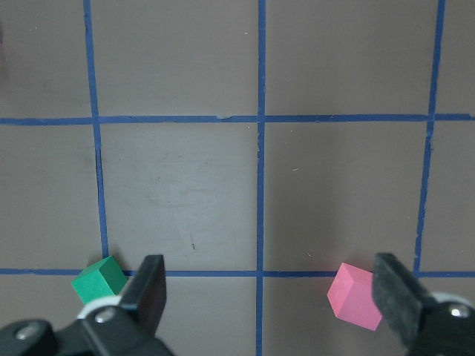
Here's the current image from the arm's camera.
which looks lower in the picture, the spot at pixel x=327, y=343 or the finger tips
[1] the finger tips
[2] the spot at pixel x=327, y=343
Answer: 2
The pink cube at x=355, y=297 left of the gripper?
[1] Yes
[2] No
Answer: 2
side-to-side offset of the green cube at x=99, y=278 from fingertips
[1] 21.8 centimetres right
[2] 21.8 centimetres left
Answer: 2
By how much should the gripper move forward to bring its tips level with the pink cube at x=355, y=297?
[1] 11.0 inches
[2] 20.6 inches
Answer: 1
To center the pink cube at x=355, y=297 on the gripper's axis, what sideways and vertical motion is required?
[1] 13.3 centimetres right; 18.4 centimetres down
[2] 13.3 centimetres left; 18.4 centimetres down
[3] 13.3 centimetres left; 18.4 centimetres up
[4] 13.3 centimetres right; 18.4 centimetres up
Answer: 1
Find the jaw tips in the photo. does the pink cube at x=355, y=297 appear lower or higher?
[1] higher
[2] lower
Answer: 2
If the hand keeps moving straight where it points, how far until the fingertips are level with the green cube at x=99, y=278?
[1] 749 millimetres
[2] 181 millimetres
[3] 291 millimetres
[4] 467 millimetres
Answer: 3
